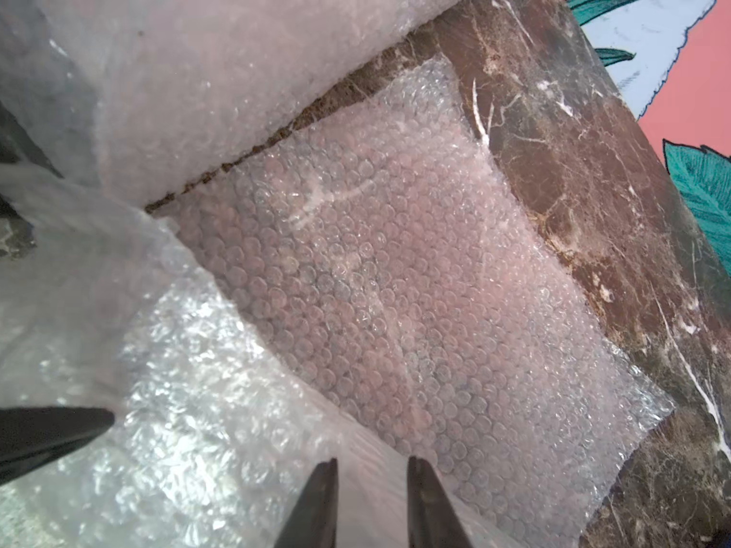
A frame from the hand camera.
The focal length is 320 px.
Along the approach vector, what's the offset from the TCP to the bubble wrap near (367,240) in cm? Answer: 12.9 cm
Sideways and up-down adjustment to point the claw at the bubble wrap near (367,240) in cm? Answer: 0.2 cm left; 2.7 cm up
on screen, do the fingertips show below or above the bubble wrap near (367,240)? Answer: below
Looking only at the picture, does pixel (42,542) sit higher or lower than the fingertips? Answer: lower
